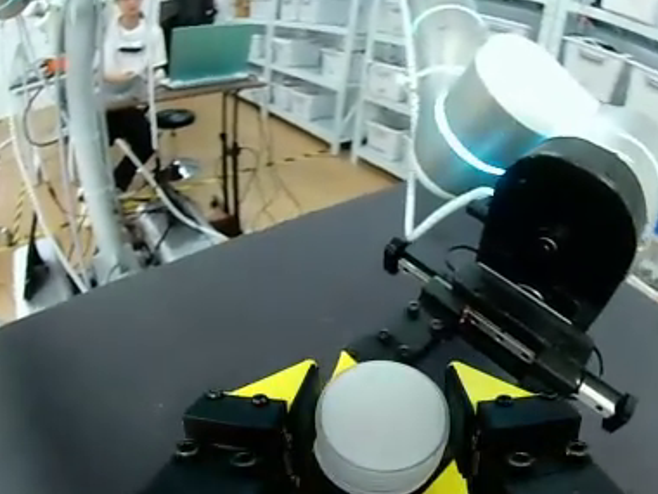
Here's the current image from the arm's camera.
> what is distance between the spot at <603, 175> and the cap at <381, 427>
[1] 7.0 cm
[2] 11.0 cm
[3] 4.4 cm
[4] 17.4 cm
[2]
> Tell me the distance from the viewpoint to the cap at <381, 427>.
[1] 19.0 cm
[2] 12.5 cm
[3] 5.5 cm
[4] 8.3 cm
[4]
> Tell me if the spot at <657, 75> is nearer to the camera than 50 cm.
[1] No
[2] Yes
[1]
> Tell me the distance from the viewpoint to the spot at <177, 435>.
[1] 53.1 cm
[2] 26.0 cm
[2]
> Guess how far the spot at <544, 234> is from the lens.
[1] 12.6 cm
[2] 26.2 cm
[1]
